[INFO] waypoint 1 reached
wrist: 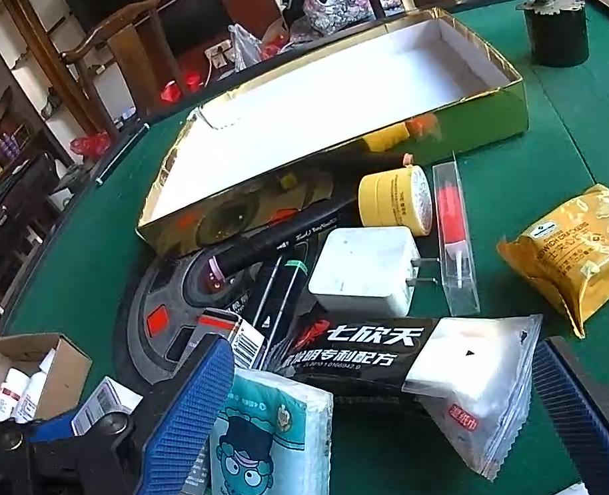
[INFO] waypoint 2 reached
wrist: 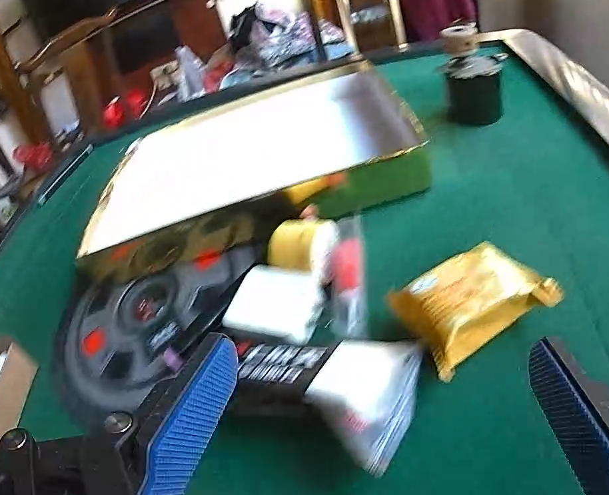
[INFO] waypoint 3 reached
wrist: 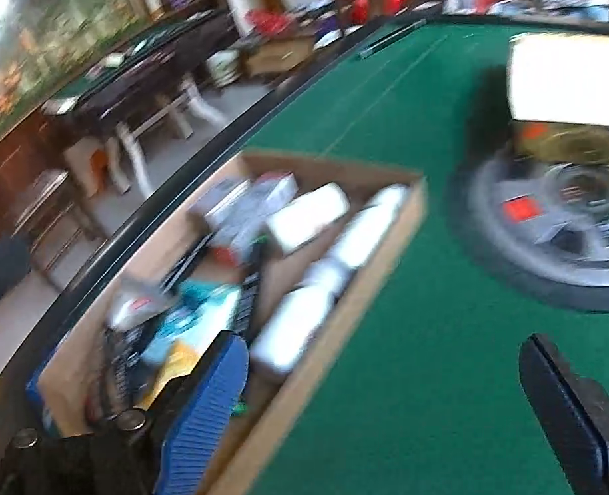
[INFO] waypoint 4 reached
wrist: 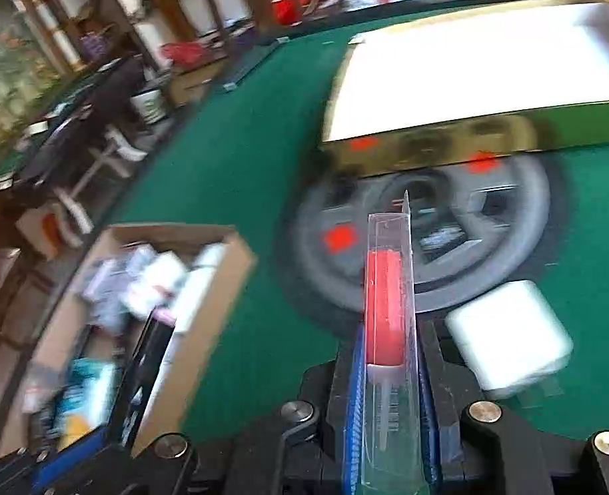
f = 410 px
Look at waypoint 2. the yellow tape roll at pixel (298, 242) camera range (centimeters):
26
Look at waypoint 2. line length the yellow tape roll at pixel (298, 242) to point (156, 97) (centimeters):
230
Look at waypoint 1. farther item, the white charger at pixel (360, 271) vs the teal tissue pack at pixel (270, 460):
white charger
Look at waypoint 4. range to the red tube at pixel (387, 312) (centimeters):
12
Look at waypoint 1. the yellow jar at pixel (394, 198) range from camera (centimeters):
22
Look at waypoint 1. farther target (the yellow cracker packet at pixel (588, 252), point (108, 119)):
point (108, 119)
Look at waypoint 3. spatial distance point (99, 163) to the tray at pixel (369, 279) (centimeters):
270
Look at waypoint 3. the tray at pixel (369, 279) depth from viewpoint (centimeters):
25
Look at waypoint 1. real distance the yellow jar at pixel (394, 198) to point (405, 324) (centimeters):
8
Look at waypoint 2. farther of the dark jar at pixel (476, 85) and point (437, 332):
dark jar at pixel (476, 85)
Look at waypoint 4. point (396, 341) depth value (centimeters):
11
